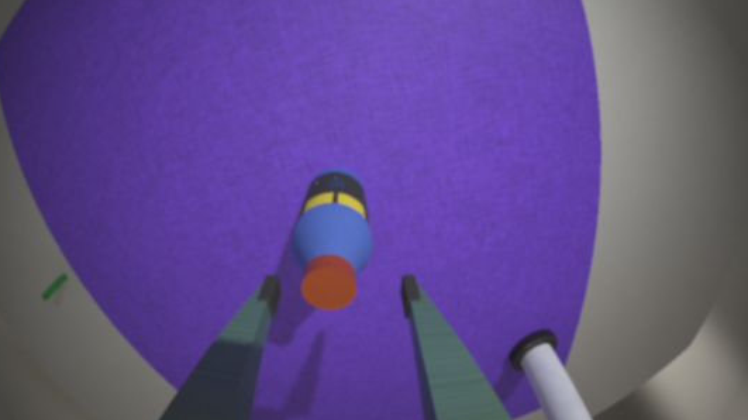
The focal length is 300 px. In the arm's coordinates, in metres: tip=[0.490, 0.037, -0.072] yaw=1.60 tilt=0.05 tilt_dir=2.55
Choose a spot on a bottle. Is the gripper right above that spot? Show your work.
Bottle: pixel (333, 238)
Going straight down, the gripper lands at: (339, 280)
Gap right in the image ≈ -0.003 m
Gap up in the image ≈ 0.022 m
Image right, in the arm's axes = (cos(yaw), sin(yaw)) = (cos(1.60), sin(1.60)) = (-0.029, 1.000)
Image up, in the arm's axes = (-sin(yaw), cos(yaw)) = (-1.000, -0.029)
Move = gap right × image right + gap up × image up = -0.003 × (-0.029, 1.000) + 0.022 × (-1.000, -0.029) = (-0.022, -0.004) m
Goal = tip + move = (0.490, 0.037) + (-0.022, -0.004) = (0.468, 0.033) m
Length of the move = √((-0.022)² + (-0.004)²) = 0.022 m
Lined up (within 0.02 m)? 0.022 ≥ 0.02, so no
